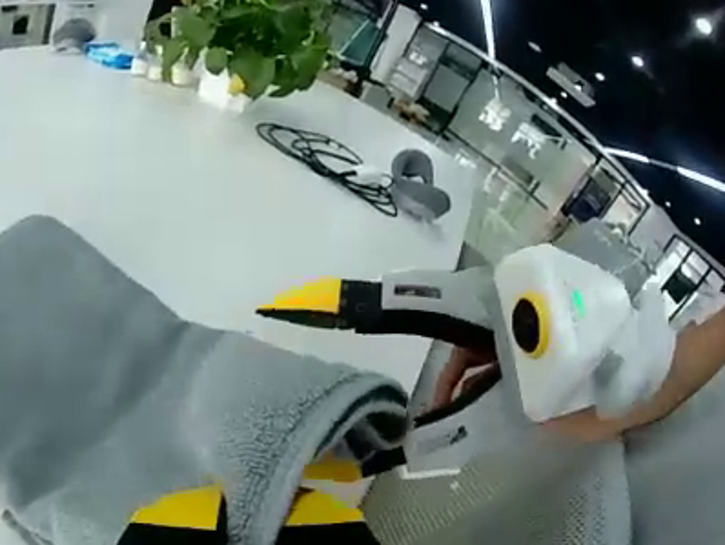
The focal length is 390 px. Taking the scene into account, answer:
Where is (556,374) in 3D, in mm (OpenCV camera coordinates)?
(80, 37, 137)

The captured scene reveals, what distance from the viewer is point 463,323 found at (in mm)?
199

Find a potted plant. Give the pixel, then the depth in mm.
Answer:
(248, 30), 597 mm

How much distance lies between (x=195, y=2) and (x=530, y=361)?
836 mm

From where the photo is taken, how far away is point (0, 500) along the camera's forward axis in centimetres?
10.6

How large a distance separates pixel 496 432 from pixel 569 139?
6169 mm

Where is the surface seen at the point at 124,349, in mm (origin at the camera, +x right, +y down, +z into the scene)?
(-154, 49, 215)

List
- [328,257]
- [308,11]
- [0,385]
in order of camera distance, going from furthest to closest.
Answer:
[308,11], [328,257], [0,385]

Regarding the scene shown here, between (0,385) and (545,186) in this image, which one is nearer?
(0,385)

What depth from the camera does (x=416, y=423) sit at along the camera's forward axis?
18.1 cm

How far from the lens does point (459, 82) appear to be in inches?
211.85

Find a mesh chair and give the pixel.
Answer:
[510, 542]

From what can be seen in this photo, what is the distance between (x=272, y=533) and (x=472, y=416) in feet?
0.42

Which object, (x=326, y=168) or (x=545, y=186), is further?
(x=545, y=186)

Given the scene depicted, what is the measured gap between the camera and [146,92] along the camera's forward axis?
63.2cm

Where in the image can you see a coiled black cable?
(332,159)

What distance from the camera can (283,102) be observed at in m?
0.99

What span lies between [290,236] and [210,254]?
124 millimetres

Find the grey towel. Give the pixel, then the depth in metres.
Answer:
[57, 361], 0.178 metres

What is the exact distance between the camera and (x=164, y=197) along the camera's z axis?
0.39m

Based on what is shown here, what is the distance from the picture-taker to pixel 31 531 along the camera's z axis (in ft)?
0.35
